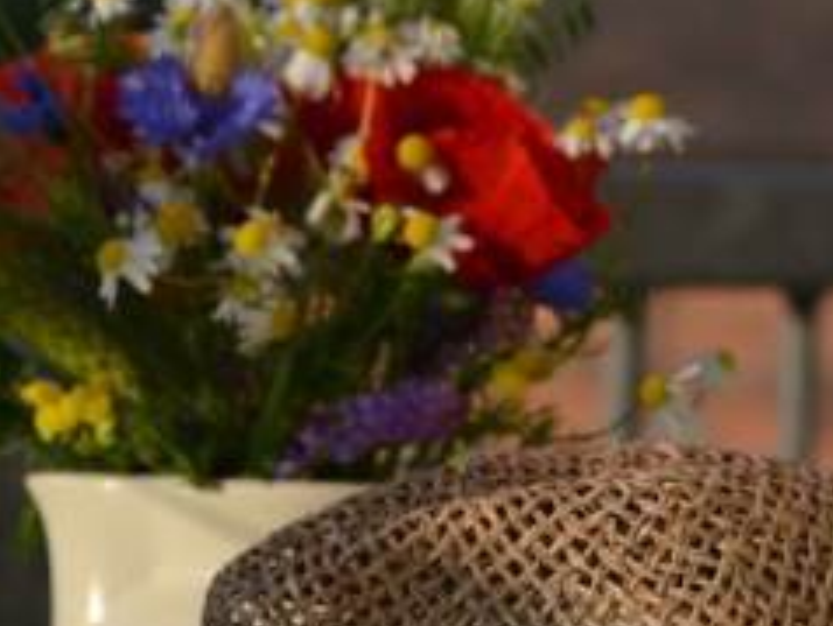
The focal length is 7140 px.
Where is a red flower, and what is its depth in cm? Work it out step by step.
Position in the image: (484, 173)
Endpoints: (365, 89), (589, 246)
Apparent size = √((589 - 365)² + (246 - 89)²) = 274 px
True size ≈ 6.1 cm
Depth = focal length · true size / apparent size = 7140 · 6.1 / 274 = 159.0 cm
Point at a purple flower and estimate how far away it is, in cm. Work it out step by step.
Position in the image: (376, 424)
Endpoints: (281, 459), (463, 396)
Apparent size = √((463 - 281)² + (459 - 396)²) = 193 px
True size ≈ 4.3 cm
Depth = focal length · true size / apparent size = 7140 · 4.3 / 193 = 159.1 cm
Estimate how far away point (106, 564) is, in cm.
162.0
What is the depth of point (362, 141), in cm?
156.1
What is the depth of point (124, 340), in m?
1.580
